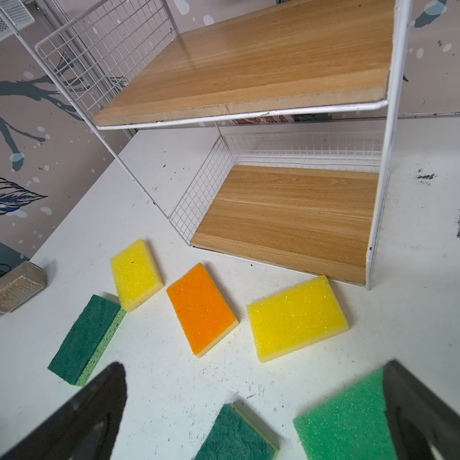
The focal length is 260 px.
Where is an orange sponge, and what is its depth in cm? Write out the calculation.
Pixel: (206, 317)
Opposite edges: (180, 322), (222, 296)
Size in the image = √((222 - 180)² + (322 - 296)²) = 49 px
Real size ≈ 6.9 cm
Distance from the camera = focal length · real size / size in the image = 260 · 6.9 / 49 = 36.6 cm
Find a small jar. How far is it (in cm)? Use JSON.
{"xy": [22, 283], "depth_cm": 49.6}
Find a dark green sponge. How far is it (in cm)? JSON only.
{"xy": [234, 441], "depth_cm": 27.1}
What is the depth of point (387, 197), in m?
0.408
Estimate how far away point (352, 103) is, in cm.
16.3
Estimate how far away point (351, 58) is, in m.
0.178
